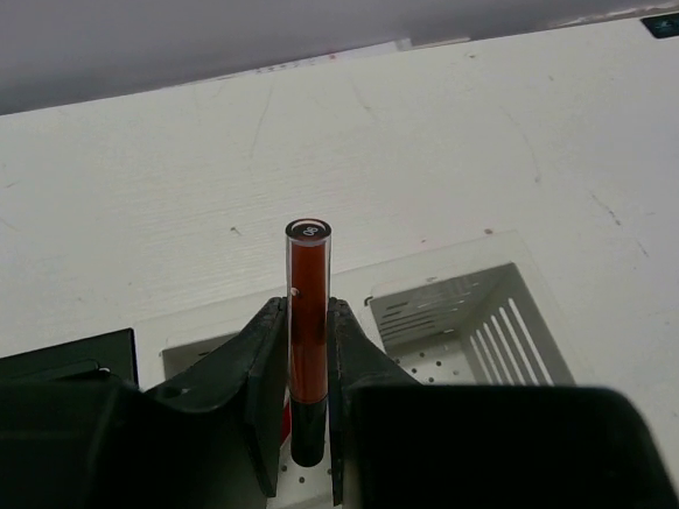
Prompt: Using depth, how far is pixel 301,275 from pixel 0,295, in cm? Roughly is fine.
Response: 32 centimeters

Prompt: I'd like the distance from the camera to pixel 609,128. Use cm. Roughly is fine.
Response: 44 centimeters

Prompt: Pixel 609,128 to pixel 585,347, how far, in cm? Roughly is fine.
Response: 22 centimeters

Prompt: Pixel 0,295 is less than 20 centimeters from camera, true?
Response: No

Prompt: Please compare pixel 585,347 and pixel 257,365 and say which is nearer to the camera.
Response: Pixel 257,365

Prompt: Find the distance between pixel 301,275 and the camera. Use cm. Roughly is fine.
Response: 13 centimeters

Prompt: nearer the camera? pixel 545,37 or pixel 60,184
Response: Pixel 60,184

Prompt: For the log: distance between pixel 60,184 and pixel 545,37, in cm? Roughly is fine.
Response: 50 centimeters

